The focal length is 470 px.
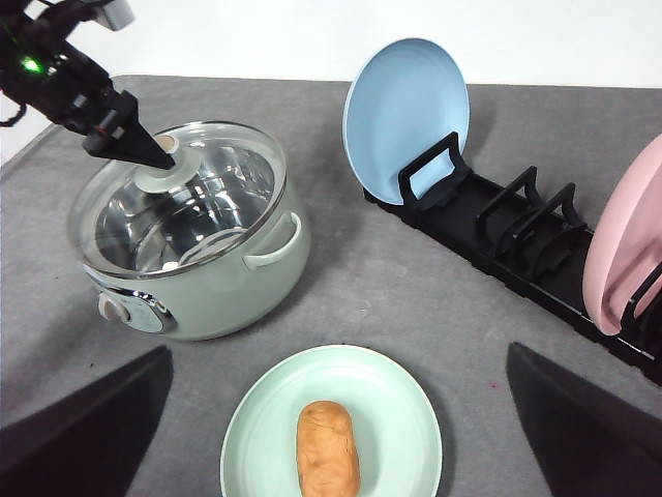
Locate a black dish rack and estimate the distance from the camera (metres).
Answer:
[517,243], 0.498 metres

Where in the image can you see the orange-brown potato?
(328, 448)

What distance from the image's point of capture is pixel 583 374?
450 millimetres

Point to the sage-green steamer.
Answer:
(239, 291)

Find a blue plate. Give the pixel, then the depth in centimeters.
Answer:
(405,118), 60.3 centimeters

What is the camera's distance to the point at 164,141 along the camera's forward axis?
0.490 m

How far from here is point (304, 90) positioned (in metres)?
0.884

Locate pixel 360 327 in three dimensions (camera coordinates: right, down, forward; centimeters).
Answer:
(2.3, 9.1, 52.6)

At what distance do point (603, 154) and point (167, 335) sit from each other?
60.2 cm

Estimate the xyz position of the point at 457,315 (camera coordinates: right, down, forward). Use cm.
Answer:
(12.9, 7.5, 51.5)

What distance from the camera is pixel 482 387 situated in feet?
1.498

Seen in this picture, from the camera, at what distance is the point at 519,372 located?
0.113 meters

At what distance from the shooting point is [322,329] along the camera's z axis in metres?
0.532

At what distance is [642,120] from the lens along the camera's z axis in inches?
26.34

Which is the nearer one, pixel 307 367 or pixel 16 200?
pixel 307 367

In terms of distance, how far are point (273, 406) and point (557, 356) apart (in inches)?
11.24

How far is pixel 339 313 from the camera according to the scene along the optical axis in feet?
1.782

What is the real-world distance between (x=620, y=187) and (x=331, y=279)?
32.5 cm

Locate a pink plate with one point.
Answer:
(626, 238)

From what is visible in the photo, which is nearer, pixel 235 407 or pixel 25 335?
pixel 235 407

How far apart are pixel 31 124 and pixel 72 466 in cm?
111.7

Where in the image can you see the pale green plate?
[260,436]
